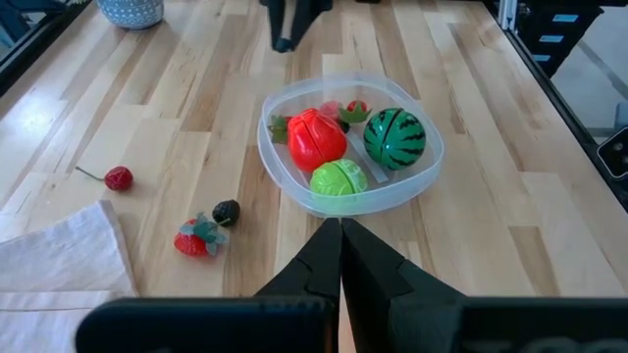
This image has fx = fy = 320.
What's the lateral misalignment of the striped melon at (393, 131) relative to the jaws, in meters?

About 0.061 meters right.

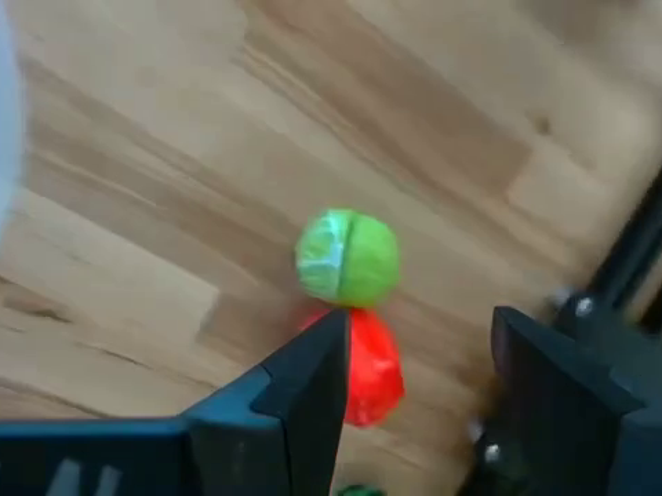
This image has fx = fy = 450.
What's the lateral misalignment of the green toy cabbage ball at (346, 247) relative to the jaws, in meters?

About 0.030 meters left.

